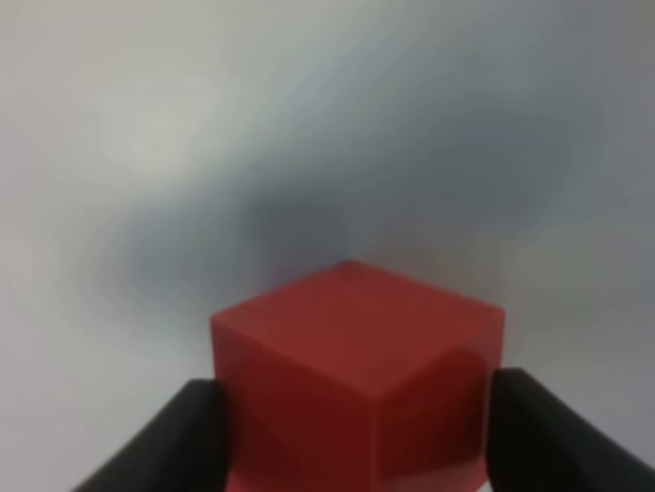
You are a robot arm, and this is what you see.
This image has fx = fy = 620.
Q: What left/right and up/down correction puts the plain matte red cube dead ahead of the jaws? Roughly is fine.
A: Right 1 mm; up 15 mm.
